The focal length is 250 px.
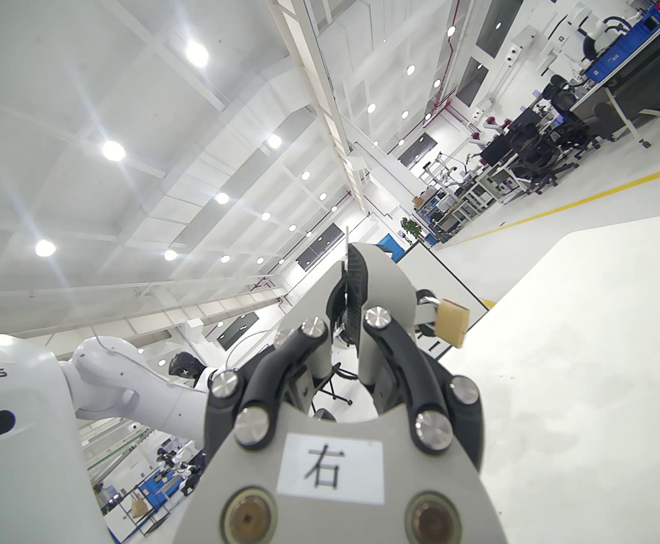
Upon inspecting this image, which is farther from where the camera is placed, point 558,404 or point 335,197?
point 335,197

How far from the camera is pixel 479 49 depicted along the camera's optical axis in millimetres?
5470

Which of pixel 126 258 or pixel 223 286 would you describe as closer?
pixel 126 258

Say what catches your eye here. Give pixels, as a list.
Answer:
- key (347, 239)

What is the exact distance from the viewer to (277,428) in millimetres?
61

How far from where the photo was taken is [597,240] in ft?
1.448

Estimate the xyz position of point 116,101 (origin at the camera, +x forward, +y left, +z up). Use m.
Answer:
(2.069, 2.057, 1.453)

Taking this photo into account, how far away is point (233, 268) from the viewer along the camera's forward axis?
5.728 metres

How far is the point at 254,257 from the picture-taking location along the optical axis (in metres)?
6.046

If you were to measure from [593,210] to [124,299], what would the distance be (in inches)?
250.02

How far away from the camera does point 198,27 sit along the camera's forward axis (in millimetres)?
2063

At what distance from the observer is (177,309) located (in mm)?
5309

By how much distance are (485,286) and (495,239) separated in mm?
1478

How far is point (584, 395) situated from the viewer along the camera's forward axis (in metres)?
0.248

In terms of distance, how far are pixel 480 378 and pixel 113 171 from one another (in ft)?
12.192

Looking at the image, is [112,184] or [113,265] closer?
[112,184]

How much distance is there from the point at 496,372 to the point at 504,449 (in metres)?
0.145

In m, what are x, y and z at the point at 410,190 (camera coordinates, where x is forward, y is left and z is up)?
(5.208, -1.578, 1.422)
